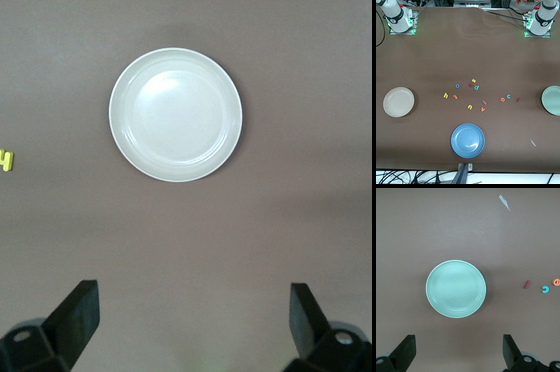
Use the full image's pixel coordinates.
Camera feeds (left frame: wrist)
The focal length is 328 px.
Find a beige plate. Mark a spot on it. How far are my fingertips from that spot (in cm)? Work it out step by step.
Where the fingertips would meet: pixel (197, 289), depth ~ 16.4 cm
Beige plate: pixel (122, 141), depth ~ 50.4 cm
Forward = object depth - fingertip depth = 50.4 - 16.4 = 34.0 cm
Right of the fingertips ~ -13.8 cm
Down from the fingertips ~ -10.5 cm
Distance = sqrt(forward**2 + right**2 + down**2) = sqrt(34.0**2 + (-13.8)**2 + (-10.5)**2) = 38.2 cm
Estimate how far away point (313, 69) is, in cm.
48.3
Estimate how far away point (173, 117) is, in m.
0.503
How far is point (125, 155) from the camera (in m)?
0.502
